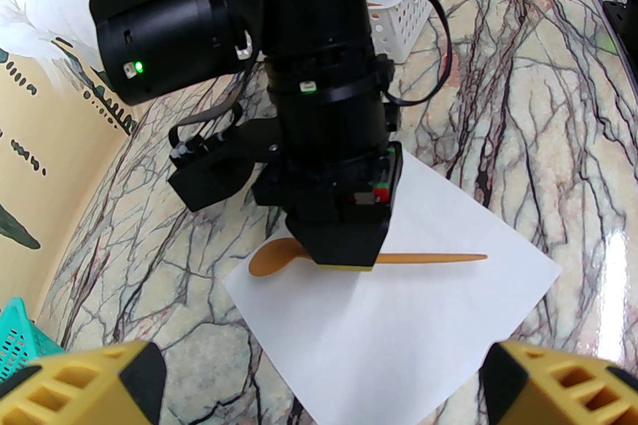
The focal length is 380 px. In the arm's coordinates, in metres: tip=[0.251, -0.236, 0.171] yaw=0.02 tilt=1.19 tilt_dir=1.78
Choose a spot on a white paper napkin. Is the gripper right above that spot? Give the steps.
White paper napkin: at (370, 351)
Spot straight below the gripper: (411, 394)
Gap right in the picture ≈ -0.026 m
Gap up in the picture ≈ 0.037 m
Picture right, in the arm's axes = (cos(yaw), sin(yaw)) = (cos(0.02), sin(0.02)) = (1.000, 0.020)
Picture up, in the arm's axes = (-sin(yaw), cos(yaw)) = (-0.020, 1.000)
Move = gap right · picture right + gap up · picture up = -0.026 · (1.000, 0.020) + 0.037 · (-0.020, 1.000) = (-0.027, 0.036) m
Target = tip + move = (0.251, -0.236) + (-0.027, 0.036) = (0.224, -0.200) m
Distance to move = √((-0.027)² + 0.036²) = 0.045 m
Lined up (within 0.02 m)? 0.045 ≥ 0.02, so no
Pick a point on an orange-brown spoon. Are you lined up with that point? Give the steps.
Orange-brown spoon: at (276, 253)
Spot straight below the gripper: (411, 394)
Gap right in the picture ≈ -0.097 m
Gap up in the picture ≈ 0.127 m
Picture right, in the arm's axes = (cos(yaw), sin(yaw)) = (cos(0.02), sin(0.02)) = (1.000, 0.020)
Picture up, in the arm's axes = (-sin(yaw), cos(yaw)) = (-0.020, 1.000)
Move = gap right · picture right + gap up · picture up = -0.097 · (1.000, 0.020) + 0.127 · (-0.020, 1.000) = (-0.100, 0.125) m
Target = tip + move = (0.251, -0.236) + (-0.100, 0.125) = (0.151, -0.111) m
Distance to move = √((-0.100)² + 0.125²) = 0.160 m
Lined up (within 0.02 m)? 0.160 ≥ 0.02, so no
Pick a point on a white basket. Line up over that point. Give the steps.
White basket: at (398, 15)
Spot straight below the gripper: (411, 394)
Gap right in the picture ≈ 0.058 m (as if seen from straight overhead; perspective puts the point's pixel left of the landing spot)
Gap up in the picture ≈ 0.333 m
Picture right, in the arm's axes = (cos(yaw), sin(yaw)) = (cos(0.02), sin(0.02)) = (1.000, 0.020)
Picture up, in the arm's axes = (-sin(yaw), cos(yaw)) = (-0.020, 1.000)
Move = gap right · picture right + gap up · picture up = 0.058 · (1.000, 0.020) + 0.333 · (-0.020, 1.000) = (0.051, 0.334) m
Target = tip + move = (0.251, -0.236) + (0.051, 0.334) = (0.302, 0.098) m
Distance to move = √(0.051² + 0.334²) = 0.338 m
Lined up before moving (within 0.02 m)? 0.338 ≥ 0.02, so no
